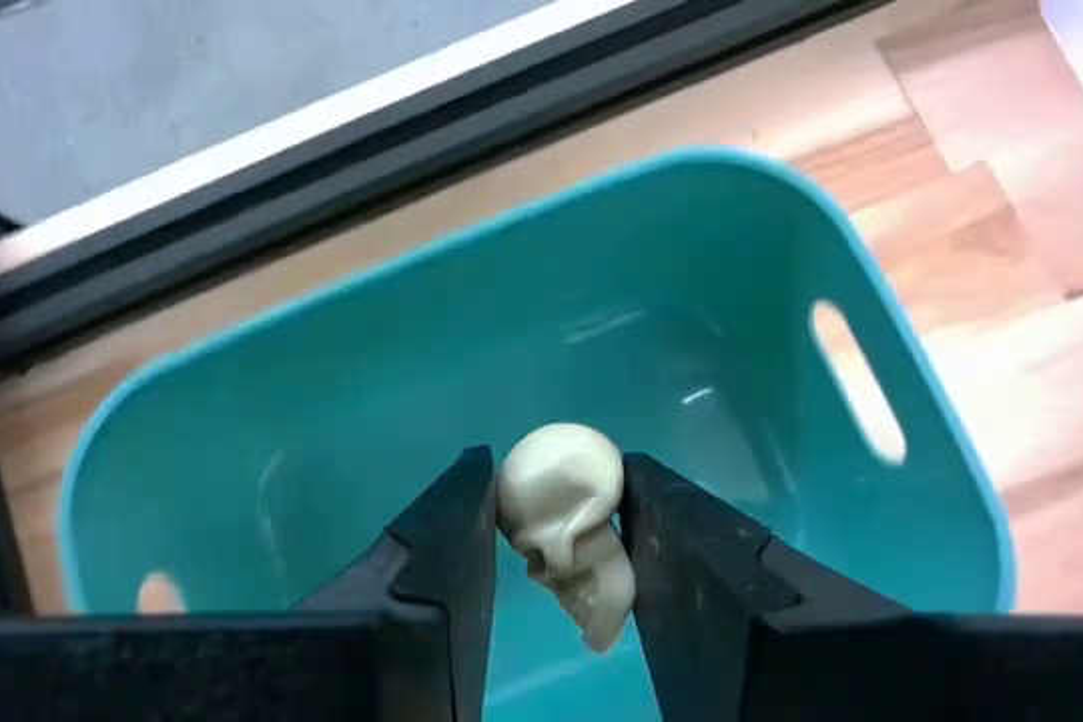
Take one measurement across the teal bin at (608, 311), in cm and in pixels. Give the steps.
True size ≈ 14.6 cm
Opposite edges: (124, 382), (933, 380)
Size in the image = √((933 - 124)² + (382 - 380)²) = 809 px
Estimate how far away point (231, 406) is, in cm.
14.2
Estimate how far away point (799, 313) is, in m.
0.139
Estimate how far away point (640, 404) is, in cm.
16.9
